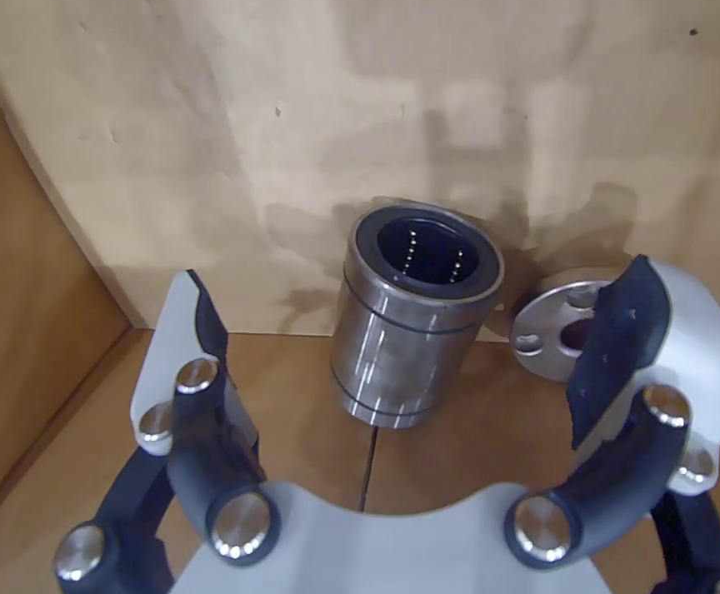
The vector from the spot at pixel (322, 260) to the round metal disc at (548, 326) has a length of 0.095 m.
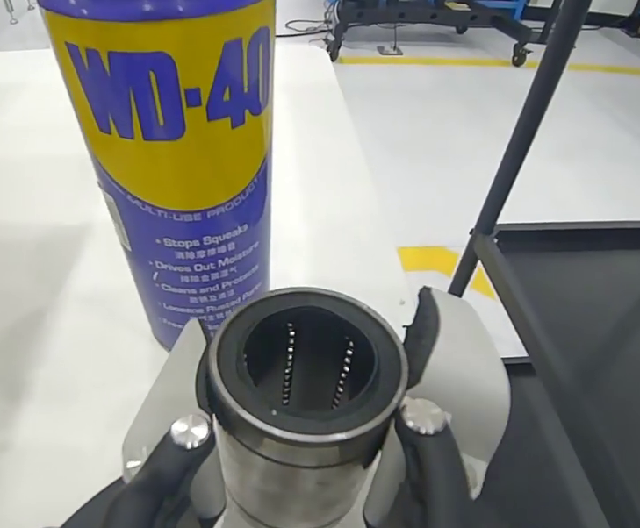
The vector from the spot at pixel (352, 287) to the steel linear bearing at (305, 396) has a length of 0.121 m.
